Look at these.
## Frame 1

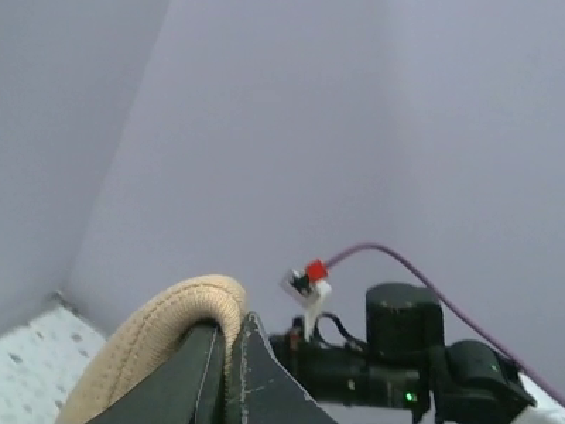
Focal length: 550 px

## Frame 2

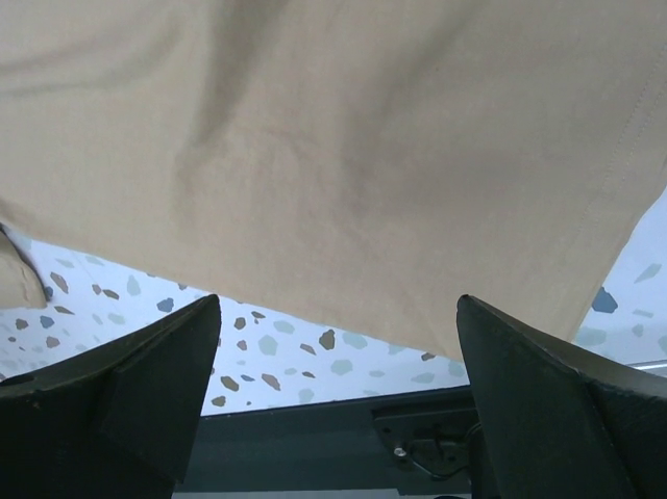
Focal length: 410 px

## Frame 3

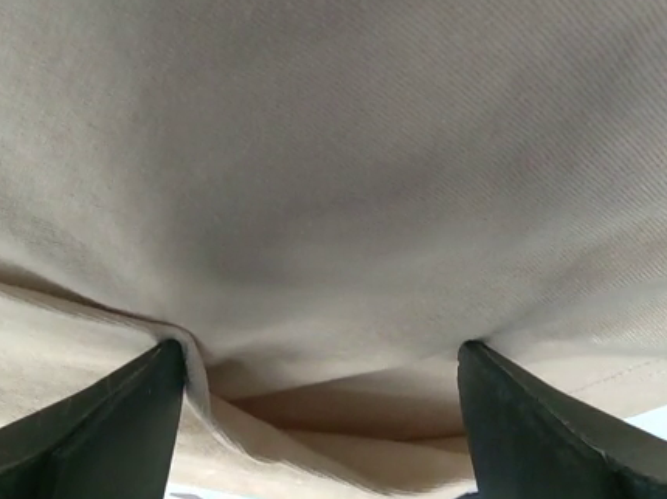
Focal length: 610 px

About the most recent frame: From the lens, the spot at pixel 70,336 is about 5.4 in away.
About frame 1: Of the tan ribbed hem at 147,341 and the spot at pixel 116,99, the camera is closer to the tan ribbed hem at 147,341.
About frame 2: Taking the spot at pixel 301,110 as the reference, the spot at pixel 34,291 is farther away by 4.9 in.
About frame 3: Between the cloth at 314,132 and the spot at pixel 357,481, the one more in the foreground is the cloth at 314,132.
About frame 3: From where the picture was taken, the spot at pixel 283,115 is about 3.4 in away.
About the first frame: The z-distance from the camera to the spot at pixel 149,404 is 3.2 in.
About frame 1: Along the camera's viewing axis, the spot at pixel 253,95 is 35.2 in out.
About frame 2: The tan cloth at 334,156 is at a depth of 8.8 in.
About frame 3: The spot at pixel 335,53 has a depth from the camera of 3.1 in.
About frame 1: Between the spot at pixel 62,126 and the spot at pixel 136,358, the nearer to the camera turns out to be the spot at pixel 136,358.
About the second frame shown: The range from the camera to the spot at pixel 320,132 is 8.6 in.
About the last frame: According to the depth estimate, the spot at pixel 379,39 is 3.1 in from the camera.
